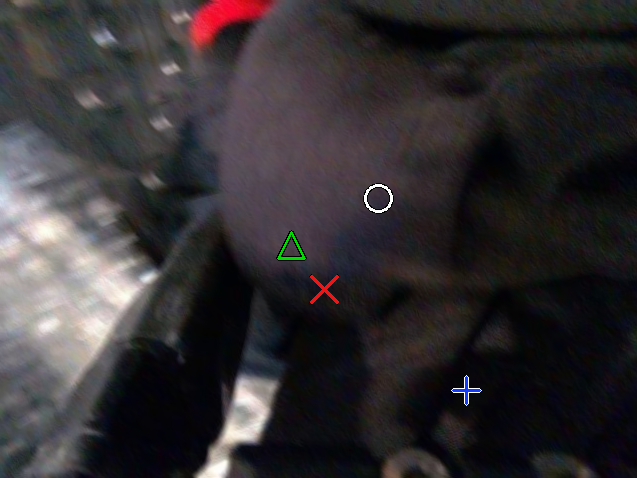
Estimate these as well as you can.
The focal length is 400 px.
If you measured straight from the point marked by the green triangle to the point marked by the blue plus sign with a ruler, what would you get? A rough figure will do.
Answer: approx. 44 millimetres
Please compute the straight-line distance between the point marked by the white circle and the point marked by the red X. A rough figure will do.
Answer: approx. 19 millimetres
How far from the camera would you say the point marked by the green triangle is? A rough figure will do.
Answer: approx. 65 millimetres
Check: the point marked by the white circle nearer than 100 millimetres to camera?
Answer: yes
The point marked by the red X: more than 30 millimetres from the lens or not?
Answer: yes
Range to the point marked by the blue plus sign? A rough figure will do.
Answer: approx. 75 millimetres
